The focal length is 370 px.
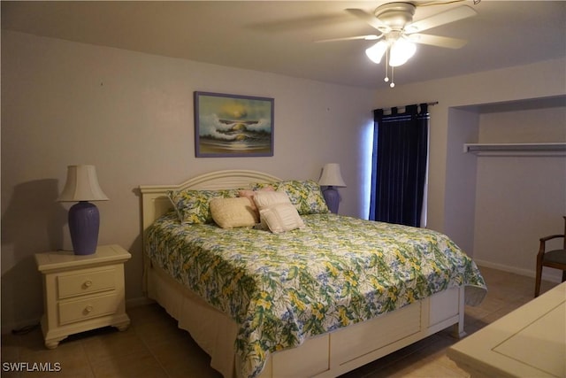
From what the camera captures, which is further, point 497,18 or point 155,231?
point 155,231

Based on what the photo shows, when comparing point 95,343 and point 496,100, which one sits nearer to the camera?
point 95,343

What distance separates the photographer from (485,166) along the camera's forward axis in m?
4.53

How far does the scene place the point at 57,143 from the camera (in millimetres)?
2902

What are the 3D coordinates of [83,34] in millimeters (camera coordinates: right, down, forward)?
(-1497, -1162, 2754)

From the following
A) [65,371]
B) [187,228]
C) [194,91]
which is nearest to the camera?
[65,371]

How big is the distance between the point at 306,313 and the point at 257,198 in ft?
4.62

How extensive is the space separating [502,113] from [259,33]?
10.6 ft

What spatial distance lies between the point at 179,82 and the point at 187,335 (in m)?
2.21

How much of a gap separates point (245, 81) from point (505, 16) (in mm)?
2343

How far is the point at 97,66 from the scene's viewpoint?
3.03 m

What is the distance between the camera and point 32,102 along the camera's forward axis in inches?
110

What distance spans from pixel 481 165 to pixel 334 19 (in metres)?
3.10

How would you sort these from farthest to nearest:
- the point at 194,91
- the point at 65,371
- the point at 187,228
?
the point at 194,91, the point at 187,228, the point at 65,371

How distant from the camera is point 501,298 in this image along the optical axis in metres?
3.45

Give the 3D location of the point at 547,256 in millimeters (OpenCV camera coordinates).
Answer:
(2331, 592, 3229)

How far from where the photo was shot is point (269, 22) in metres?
2.51

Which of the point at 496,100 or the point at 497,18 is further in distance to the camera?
the point at 496,100

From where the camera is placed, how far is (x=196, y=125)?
11.6ft

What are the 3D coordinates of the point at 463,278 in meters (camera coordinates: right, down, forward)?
(1.32, 0.65, 2.68)

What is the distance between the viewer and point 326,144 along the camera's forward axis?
14.9 feet

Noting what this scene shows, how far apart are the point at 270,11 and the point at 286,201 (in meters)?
1.53

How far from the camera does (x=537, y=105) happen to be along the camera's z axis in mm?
3996
